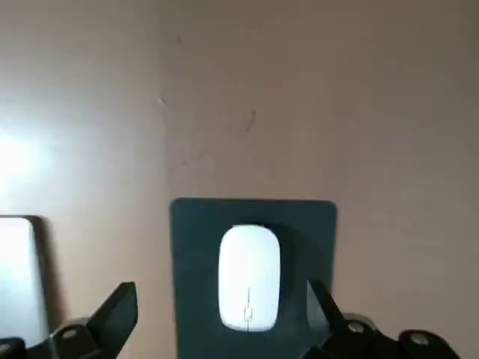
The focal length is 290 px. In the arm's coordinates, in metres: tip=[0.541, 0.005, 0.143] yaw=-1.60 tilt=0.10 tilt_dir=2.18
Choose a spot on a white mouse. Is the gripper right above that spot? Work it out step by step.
White mouse: pixel (248, 267)
Where the gripper would land: (243, 210)
Offset right in the image ≈ 0.006 m
Offset up in the image ≈ -0.048 m
Image right, in the arm's axes = (cos(yaw), sin(yaw)) = (cos(-1.60), sin(-1.60)) = (-0.029, -1.000)
Image up, in the arm's axes = (-sin(yaw), cos(yaw)) = (1.000, -0.029)
Move = offset right × image right + offset up × image up = 0.006 × (-0.029, -1.000) + (-0.048) × (1.000, -0.029) = (-0.048, -0.005) m
Target = tip + move = (0.541, 0.005) + (-0.048, -0.005) = (0.493, 0.000) m
Distance to move = √((-0.048)² + (-0.005)²) = 0.048 m
Lined up (within 0.02 m)? 0.048 ≥ 0.02, so no
